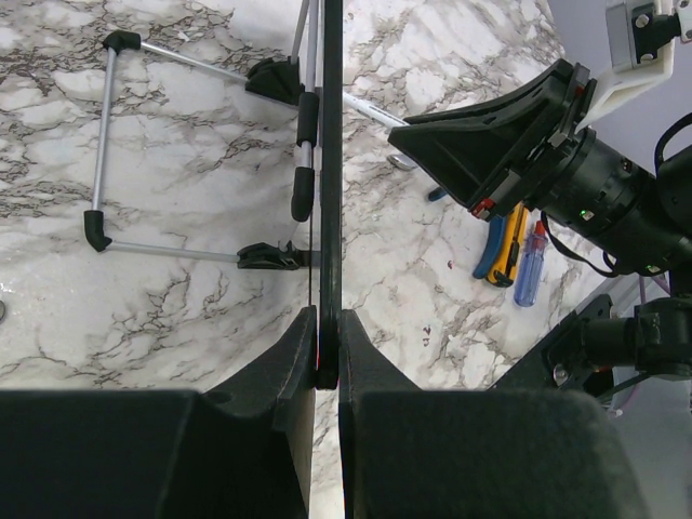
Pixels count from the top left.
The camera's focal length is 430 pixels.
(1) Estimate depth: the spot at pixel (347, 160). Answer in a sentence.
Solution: The camera depth at the spot at pixel (347, 160) is 39.5 cm.
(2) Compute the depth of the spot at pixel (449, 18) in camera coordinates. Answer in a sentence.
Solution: The camera sees the spot at pixel (449, 18) at a depth of 52.7 cm.
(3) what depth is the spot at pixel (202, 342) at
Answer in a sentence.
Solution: The spot at pixel (202, 342) has a depth from the camera of 29.4 cm.
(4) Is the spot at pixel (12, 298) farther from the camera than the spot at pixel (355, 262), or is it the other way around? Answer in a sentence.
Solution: Of the two, the spot at pixel (12, 298) and the spot at pixel (355, 262), the farther is the spot at pixel (355, 262).
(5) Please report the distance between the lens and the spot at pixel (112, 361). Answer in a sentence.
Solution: The camera is separated from the spot at pixel (112, 361) by 26.1 cm.
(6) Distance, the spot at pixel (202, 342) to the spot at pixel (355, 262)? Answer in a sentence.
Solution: The spot at pixel (202, 342) and the spot at pixel (355, 262) sit about 14.9 cm from each other.
